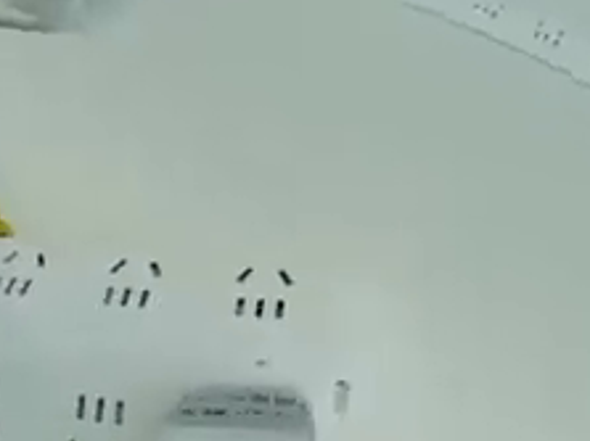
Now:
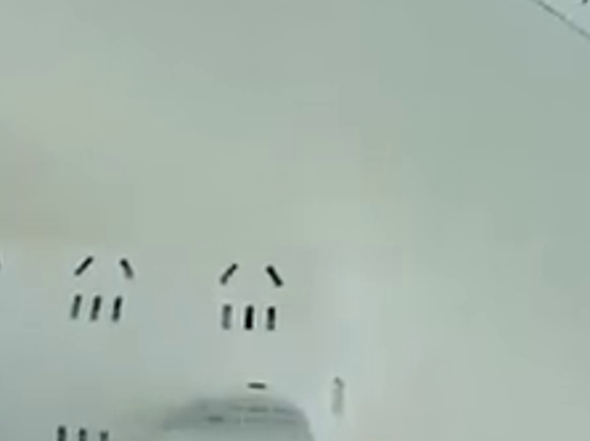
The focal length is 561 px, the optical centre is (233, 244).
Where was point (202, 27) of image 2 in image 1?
[219, 85]
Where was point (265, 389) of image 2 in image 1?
[271, 369]
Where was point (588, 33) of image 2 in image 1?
[561, 69]
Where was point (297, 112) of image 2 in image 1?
[301, 146]
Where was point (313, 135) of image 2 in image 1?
[315, 163]
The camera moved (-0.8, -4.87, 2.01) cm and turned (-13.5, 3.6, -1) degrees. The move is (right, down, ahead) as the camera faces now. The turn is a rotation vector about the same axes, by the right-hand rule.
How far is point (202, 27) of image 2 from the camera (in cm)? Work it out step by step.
Same point in image 1: (219, 85)
Lens distortion: too large to triangulate
Depth ≈ 22.4 cm
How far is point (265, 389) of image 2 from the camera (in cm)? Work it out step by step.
Same point in image 1: (271, 369)
Lens distortion: small
Without the rotation = (271, 369) rotated by (13.5, -3.6, 1) degrees = (234, 235)
Parallax in y = 235 - 389 = -154 px
Pixels from centre = 235 - 244 = -9 px
Depth = (focal length × move down - pixels from centre × move ahead) / parallax = (561 × (-4.87) - (-9) × 2.01) / (-154) = (-2732.07 - (-18.09)) / (-154) = -2713.98 / (-154) = 17.6 cm
